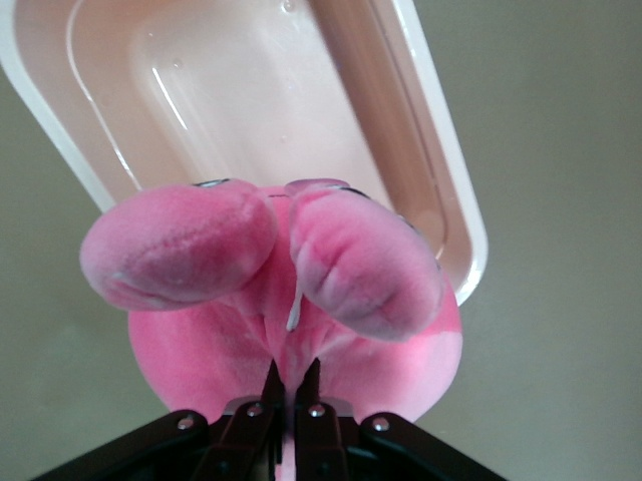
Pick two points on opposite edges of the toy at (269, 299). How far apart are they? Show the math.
Real span ≈ 13.9 cm
Edge pixels: (108, 300), (455, 298)
Span in pixels = √((455 − 108)² + (300 − 298)²) = 347 px
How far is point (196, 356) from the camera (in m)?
0.15
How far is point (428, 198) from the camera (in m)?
0.36
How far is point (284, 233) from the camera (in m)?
0.14
